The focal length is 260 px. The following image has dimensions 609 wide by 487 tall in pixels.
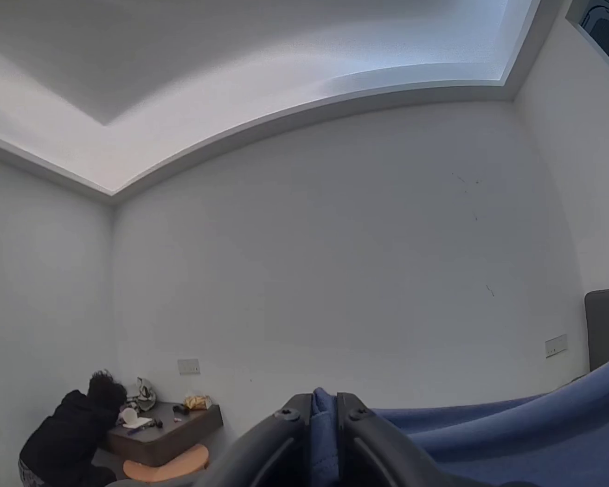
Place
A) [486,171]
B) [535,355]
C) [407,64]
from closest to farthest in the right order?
[535,355], [486,171], [407,64]

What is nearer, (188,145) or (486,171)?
(486,171)

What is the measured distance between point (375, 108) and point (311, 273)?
1.110 m

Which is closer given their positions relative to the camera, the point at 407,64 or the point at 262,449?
the point at 262,449

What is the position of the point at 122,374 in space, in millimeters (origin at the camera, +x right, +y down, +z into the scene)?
(-1445, 944, 1566)

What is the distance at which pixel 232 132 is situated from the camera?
5.196 feet

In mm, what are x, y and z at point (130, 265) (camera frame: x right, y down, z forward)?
(-1349, 124, 1761)

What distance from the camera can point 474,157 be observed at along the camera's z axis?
1308mm

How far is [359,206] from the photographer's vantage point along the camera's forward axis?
1404mm

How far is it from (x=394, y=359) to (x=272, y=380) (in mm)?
667

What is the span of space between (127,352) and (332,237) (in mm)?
1721

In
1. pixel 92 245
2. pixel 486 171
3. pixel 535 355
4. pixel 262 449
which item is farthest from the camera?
pixel 92 245

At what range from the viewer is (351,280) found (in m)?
1.317

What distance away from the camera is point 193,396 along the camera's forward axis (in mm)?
1297

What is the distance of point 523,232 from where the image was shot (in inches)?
44.61

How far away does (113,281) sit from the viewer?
5.856ft

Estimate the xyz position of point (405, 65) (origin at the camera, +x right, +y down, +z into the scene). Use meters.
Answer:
(0.654, -1.261, 1.491)

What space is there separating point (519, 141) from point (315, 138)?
1.329m

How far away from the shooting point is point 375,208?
1.379 metres

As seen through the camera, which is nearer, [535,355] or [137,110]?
[535,355]

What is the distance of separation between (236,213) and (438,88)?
147.0 cm

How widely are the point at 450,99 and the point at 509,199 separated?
755 millimetres

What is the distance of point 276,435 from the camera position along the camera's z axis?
0.068 metres
